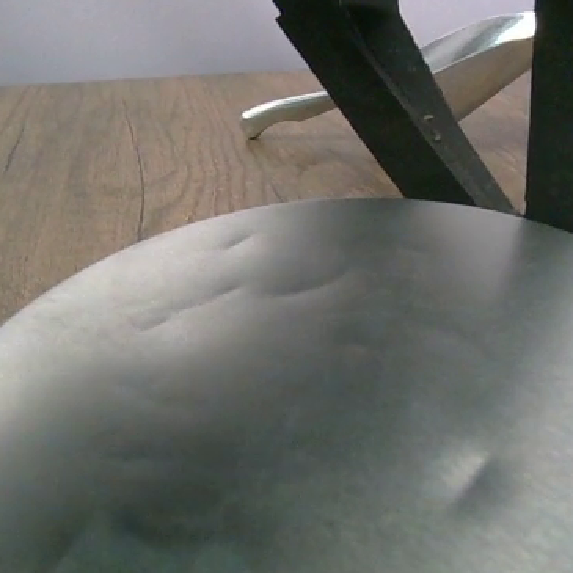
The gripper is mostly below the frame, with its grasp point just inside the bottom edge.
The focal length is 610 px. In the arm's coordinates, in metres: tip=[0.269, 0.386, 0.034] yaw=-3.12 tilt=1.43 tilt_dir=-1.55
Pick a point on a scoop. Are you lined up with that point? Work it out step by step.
Scoop: pixel (476, 60)
Going straight down, the gripper lands at: (355, 568)
Offset right in the image ≈ 0.057 m
Offset up in the image ≈ 0.260 m
Image right, in the arm's axes = (cos(yaw), sin(yaw)) = (cos(-3.12), sin(-3.12)) = (-1.000, -0.022)
Image up, in the arm's axes = (-sin(yaw), cos(yaw)) = (0.022, -1.000)
Move = offset right × image right + offset up × image up = 0.057 × (-1.000, -0.022) + 0.260 × (0.022, -1.000) = (-0.051, -0.261) m
Target = tip + move = (0.269, 0.386) + (-0.051, -0.261) = (0.218, 0.125) m
Length of the move = √((-0.051)² + (-0.261)²) = 0.266 m
Lined up (within 0.02 m)? 0.266 ≥ 0.02, so no
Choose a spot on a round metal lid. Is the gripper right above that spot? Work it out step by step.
Round metal lid: pixel (328, 460)
Going straight down, the gripper lands at: (355, 568)
Offset right in the image ≈ -0.004 m
Offset up in the image ≈ -0.023 m (as if seen from straight overhead; perspective puts the point's pixel above the landing spot)
Image right, in the arm's axes = (cos(yaw), sin(yaw)) = (cos(-3.12), sin(-3.12)) = (-1.000, -0.022)
Image up, in the arm's axes = (-sin(yaw), cos(yaw)) = (0.022, -1.000)
Move = offset right × image right + offset up × image up = -0.004 × (-1.000, -0.022) + (-0.023) × (0.022, -1.000) = (0.003, 0.023) m
Target = tip + move = (0.269, 0.386) + (0.003, 0.023) = (0.272, 0.409) m
Length of the move = √(0.003² + 0.023²) = 0.023 m
Lined up (within 0.02 m)? 0.023 ≥ 0.02, so no
